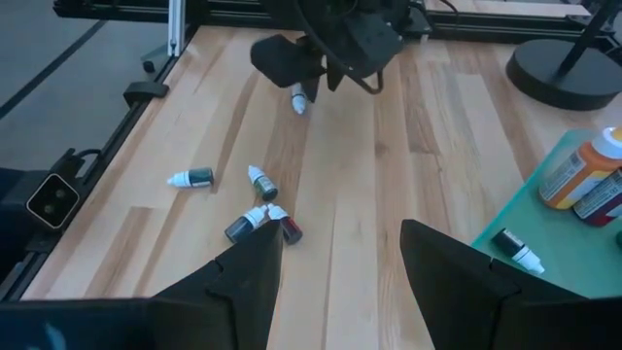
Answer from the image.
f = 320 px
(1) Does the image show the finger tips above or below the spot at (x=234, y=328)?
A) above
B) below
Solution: A) above
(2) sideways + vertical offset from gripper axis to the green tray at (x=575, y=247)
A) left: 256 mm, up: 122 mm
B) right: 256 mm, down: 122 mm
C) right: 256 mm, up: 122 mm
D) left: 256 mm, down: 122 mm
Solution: B) right: 256 mm, down: 122 mm
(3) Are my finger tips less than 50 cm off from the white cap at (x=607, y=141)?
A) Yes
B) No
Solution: A) Yes
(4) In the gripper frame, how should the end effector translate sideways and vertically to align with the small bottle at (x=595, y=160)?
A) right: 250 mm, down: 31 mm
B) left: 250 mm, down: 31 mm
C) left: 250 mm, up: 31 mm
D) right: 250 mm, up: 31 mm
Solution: A) right: 250 mm, down: 31 mm
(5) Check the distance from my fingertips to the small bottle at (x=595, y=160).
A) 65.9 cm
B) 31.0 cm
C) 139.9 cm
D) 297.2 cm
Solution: B) 31.0 cm
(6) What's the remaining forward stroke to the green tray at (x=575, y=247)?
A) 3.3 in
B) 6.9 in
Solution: B) 6.9 in
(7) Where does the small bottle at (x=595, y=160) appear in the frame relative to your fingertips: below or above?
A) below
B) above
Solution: B) above
